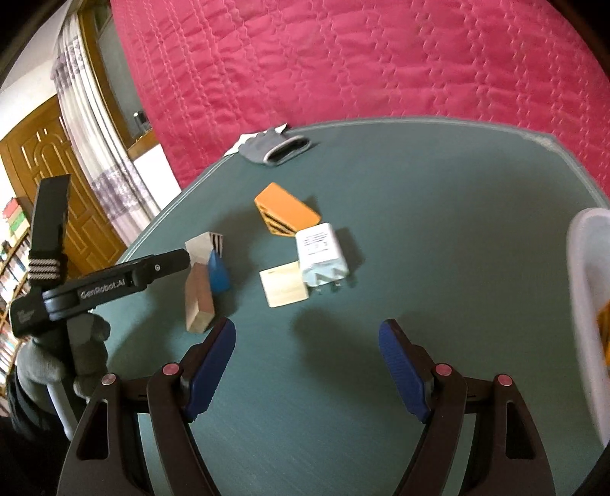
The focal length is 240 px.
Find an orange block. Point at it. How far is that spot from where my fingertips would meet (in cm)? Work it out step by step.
Where the fingertips would meet: pixel (307, 323), depth ≈ 12.9 cm
Orange block: pixel (284, 214), depth ≈ 20.7 cm
Forward = object depth − fingertip depth = 20.7 − 12.9 = 7.8 cm
Right of the fingertips ≈ -1.9 cm
Down from the fingertips ≈ -7.6 cm
Distance = √(forward² + right² + down²) = √(7.8² + (-1.9)² + (-7.6)²) = 11.1 cm
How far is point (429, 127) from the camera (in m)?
0.319
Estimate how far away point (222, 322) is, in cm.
10.2
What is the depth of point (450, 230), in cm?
16.5
